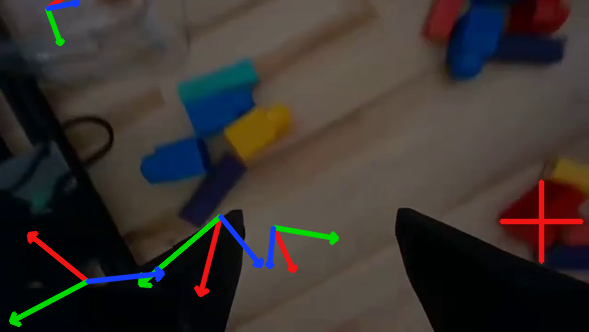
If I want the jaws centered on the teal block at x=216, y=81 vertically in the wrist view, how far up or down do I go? 0.038 meters up.
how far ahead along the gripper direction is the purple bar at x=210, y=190 0.164 meters.
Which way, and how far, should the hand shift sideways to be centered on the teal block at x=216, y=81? 0.083 meters to the left.
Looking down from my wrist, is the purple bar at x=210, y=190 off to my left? Yes.
